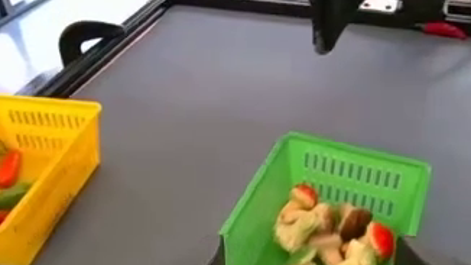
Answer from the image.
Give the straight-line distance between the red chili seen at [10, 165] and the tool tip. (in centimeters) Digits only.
39.3
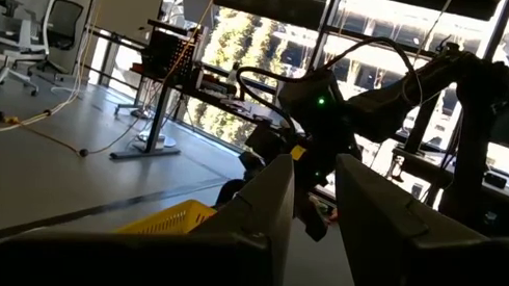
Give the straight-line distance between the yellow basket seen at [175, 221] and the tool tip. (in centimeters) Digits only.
38.7
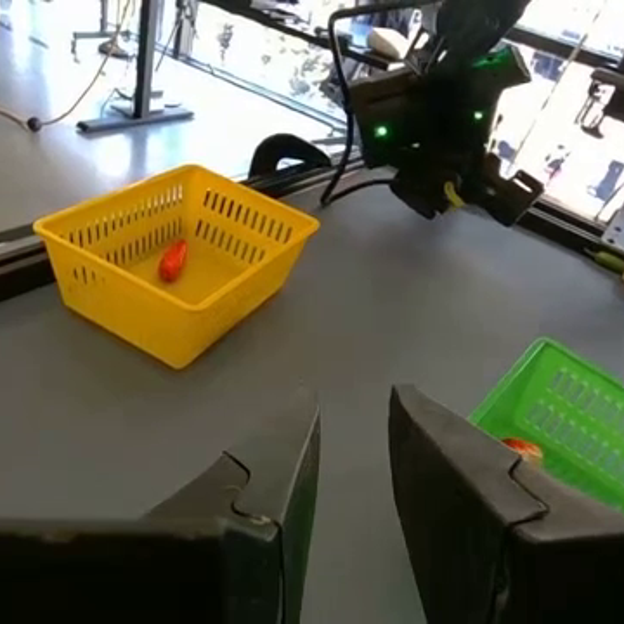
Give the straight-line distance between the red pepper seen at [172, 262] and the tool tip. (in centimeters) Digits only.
30.4
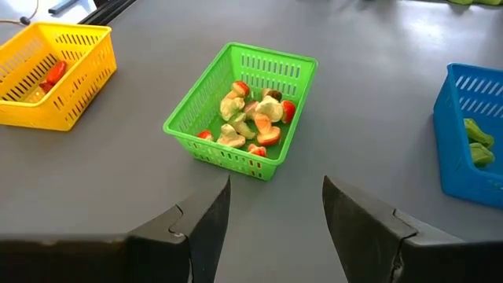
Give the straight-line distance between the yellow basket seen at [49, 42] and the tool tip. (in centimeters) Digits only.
42.4
